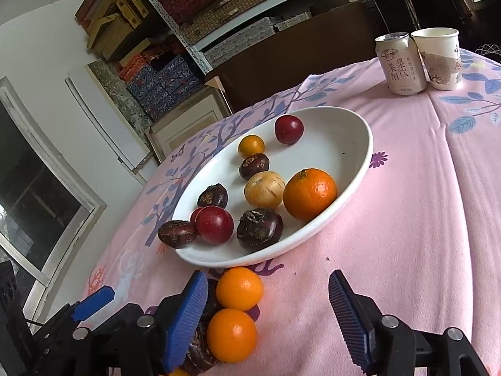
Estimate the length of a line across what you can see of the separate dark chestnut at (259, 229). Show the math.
Actual size ≈ 3.9 cm
Opposite edges: (237, 229), (282, 229)
Size in the image = 282 − 237 = 45 px
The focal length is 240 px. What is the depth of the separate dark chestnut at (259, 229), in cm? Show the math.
Depth = focal length × actual size / size in the image = 240 × 3.9 / 45 = 20.8 cm
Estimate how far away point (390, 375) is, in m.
0.050
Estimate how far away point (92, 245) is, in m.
1.040
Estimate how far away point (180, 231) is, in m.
0.227
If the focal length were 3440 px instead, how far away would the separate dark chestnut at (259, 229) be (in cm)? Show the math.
Depth = focal length × actual size / size in the image = 3440 × 3.9 / 45 = 298.1 cm
